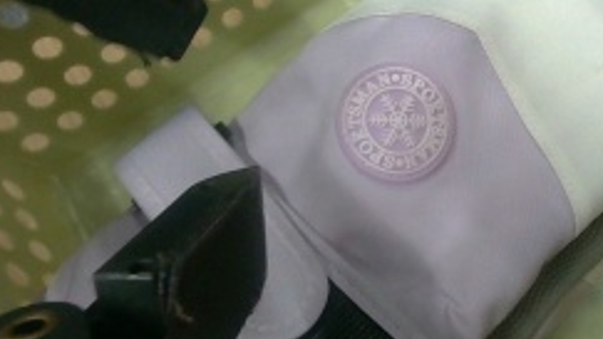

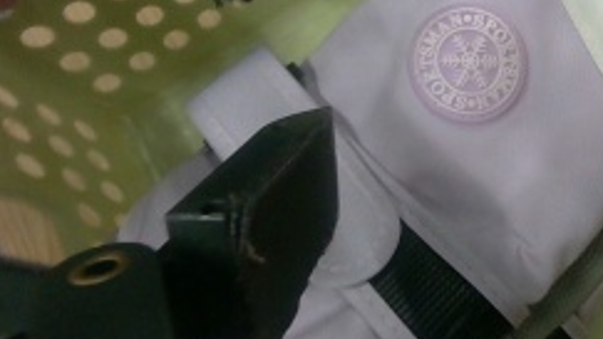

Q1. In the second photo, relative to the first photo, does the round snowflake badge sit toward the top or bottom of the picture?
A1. top

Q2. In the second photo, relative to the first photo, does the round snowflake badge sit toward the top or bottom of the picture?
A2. top

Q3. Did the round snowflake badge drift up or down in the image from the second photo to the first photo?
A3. down

